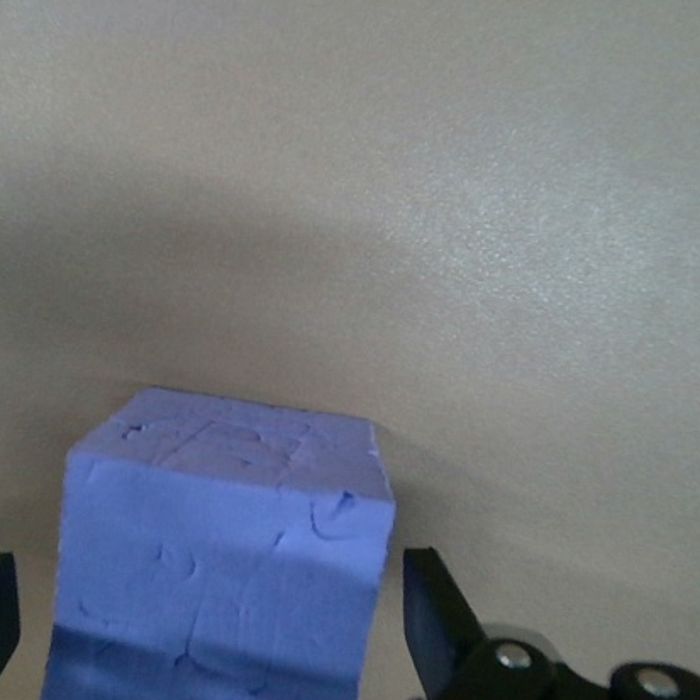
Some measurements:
### Determine the left-right offset of the purple block near 217,573 from the fingertips. (Unit: millimetres)
3 mm to the right

### Tell me the distance between the camera and the purple block near 217,573.
A: 125 mm B: 69 mm
A

